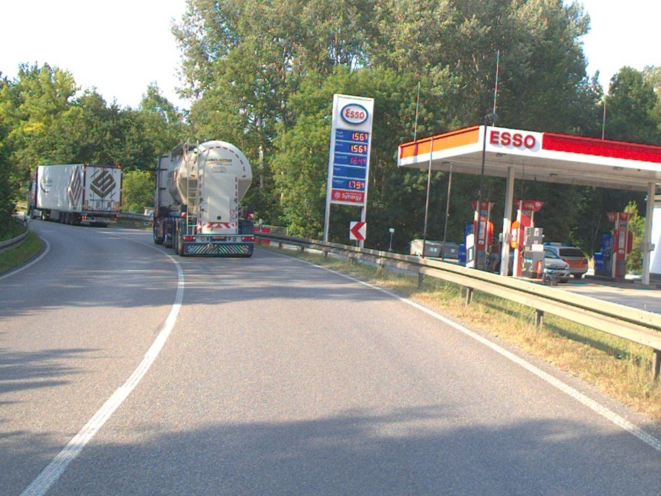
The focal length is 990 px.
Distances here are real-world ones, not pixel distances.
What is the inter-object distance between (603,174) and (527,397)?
122ft

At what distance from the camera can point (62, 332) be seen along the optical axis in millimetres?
12972

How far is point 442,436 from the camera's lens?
7.01 m

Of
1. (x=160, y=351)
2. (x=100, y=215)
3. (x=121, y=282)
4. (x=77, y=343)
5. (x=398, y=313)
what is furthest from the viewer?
(x=100, y=215)

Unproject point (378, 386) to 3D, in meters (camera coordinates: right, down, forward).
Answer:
(0.43, 1.20, 9.03)

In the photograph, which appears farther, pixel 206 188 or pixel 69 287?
pixel 206 188

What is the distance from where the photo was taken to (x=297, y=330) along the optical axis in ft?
43.7

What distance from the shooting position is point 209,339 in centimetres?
1230

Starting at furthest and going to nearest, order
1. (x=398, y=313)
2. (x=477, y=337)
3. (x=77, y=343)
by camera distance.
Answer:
(x=398, y=313)
(x=477, y=337)
(x=77, y=343)

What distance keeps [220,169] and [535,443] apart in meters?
27.1

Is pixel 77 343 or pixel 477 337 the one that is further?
pixel 477 337

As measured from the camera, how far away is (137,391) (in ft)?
28.9

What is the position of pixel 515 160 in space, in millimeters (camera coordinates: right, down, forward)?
(7889, -3545, 42087)

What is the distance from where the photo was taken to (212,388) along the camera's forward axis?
897 cm

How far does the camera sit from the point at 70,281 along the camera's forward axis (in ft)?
72.6

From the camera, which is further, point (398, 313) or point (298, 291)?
point (298, 291)

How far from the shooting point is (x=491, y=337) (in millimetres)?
12740

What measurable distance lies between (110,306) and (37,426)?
9.48 meters

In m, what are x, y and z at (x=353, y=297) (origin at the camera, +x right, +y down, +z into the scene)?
(0.44, 0.89, 18.97)

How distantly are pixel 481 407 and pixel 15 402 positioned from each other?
12.4 ft

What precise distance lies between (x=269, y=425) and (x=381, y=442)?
0.93 meters

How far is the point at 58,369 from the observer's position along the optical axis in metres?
9.79

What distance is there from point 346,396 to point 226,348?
10.8ft
